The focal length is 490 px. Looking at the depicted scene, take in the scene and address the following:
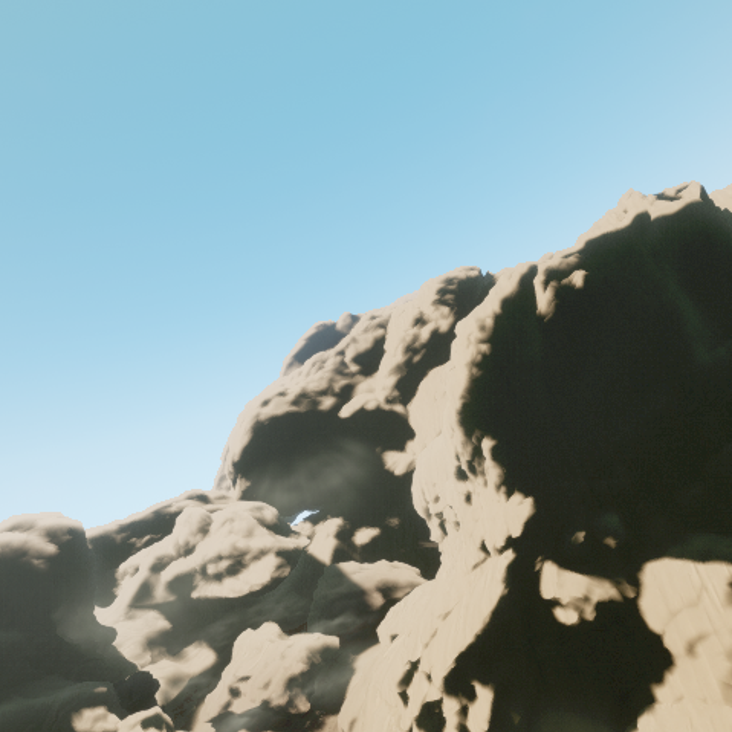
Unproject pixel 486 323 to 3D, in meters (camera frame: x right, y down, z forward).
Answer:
(10.32, -3.68, 43.27)

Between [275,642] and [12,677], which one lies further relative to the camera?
[275,642]

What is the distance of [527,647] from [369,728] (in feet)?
73.3

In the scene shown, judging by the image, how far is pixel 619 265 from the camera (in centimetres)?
4262

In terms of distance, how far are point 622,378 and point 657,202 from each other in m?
21.5

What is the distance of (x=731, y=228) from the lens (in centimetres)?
4898

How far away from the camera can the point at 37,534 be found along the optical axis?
69703mm

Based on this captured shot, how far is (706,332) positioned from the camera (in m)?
45.0

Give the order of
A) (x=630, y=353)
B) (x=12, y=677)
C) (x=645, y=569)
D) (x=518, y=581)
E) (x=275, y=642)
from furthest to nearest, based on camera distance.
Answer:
(x=275, y=642) → (x=12, y=677) → (x=630, y=353) → (x=518, y=581) → (x=645, y=569)

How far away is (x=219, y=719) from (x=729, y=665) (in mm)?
57835

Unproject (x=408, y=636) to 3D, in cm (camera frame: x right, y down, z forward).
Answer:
(418, 2741, 4968)

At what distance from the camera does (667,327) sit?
41.7m

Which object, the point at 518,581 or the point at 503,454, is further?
the point at 503,454

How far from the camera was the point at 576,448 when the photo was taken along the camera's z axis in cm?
4359

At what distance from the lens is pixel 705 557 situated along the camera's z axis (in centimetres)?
3391

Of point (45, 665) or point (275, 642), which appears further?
point (275, 642)

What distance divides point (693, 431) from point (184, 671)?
7894 cm

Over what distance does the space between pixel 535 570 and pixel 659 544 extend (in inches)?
348

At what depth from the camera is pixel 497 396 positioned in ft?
142

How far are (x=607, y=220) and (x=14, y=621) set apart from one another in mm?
87009

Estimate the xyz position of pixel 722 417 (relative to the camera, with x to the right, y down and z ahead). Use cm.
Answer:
(2914, 432, 4239)

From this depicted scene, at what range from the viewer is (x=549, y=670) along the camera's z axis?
35238 millimetres

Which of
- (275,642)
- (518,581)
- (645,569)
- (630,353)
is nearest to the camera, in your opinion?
(645,569)
